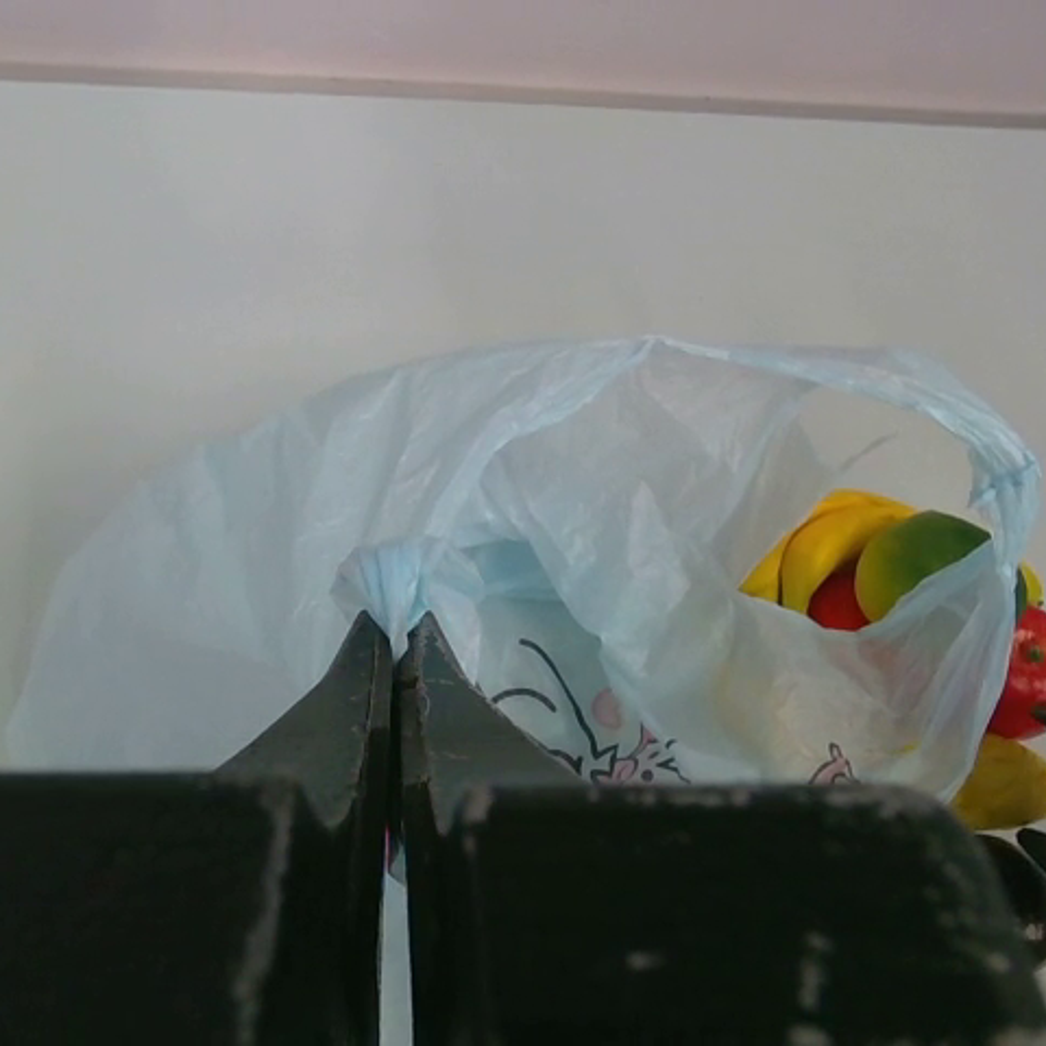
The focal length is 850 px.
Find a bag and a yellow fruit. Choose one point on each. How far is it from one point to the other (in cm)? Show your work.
Bag: pixel (576, 502), depth ≈ 40.6 cm
Yellow fruit: pixel (1012, 789), depth ≈ 39.9 cm
Difference in the image plane ≈ 24.7 cm
Depth difference = 40.6 - 39.9 = 0.7 cm
Distance = sqrt(difference in the image plane^2 + depth difference^2) = sqrt(24.7^2 + 0.7^2) = 24.7 cm
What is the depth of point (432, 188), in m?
0.58
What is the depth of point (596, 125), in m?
0.64
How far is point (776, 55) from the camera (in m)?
0.68
